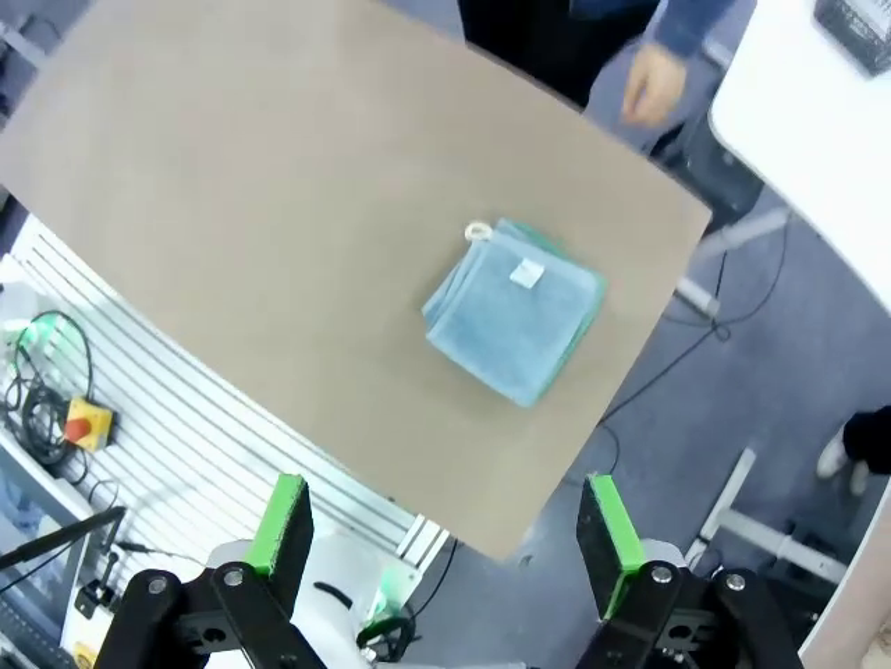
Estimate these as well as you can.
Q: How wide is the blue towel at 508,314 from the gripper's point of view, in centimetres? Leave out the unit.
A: 18.5
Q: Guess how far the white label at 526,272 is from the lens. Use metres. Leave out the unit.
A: 0.643
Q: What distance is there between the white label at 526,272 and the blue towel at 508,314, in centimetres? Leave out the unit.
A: 6.1
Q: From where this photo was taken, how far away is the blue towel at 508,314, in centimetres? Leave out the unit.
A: 63.5
